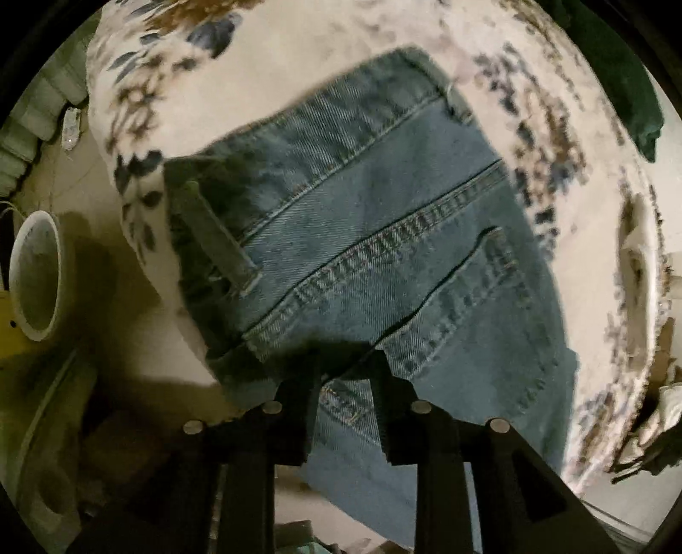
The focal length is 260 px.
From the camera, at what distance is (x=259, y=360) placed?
117 mm

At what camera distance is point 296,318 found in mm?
117

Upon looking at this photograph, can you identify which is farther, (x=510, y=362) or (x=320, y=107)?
(x=510, y=362)

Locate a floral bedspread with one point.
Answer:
(297, 64)

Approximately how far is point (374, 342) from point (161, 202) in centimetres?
14.6

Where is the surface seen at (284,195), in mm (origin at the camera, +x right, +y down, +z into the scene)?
(-25, -39, 103)

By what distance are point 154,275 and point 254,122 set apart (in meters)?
0.110

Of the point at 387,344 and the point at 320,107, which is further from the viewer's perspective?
the point at 387,344

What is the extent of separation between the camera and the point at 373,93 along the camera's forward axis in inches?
3.82

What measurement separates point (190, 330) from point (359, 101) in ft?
0.497

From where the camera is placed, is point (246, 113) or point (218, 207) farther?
point (246, 113)

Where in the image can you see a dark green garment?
[618, 84]

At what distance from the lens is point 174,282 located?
0.421ft

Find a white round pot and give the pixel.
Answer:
(36, 275)

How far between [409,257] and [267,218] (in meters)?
0.067

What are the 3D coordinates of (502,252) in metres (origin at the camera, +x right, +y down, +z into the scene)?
(0.091, -0.021, 0.129)

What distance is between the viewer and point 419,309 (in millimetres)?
128

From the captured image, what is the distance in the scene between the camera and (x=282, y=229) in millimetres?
107

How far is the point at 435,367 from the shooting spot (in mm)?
136

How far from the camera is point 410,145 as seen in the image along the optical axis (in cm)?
10.7
